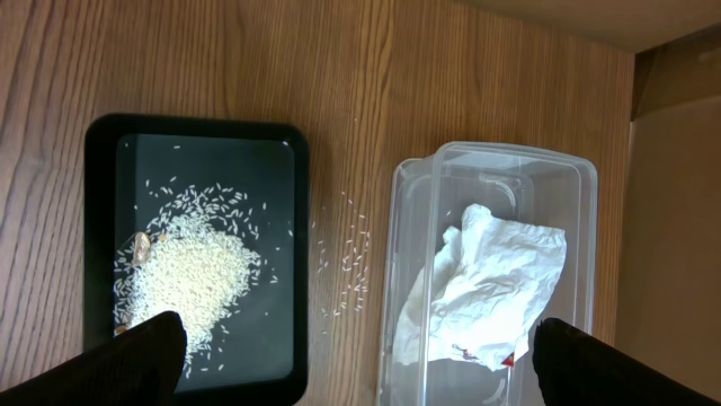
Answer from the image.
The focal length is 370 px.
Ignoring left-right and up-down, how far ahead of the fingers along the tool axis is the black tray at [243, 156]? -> around 28.6 cm
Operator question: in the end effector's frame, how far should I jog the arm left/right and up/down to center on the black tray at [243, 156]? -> left by 12.0 cm, down by 4.7 cm
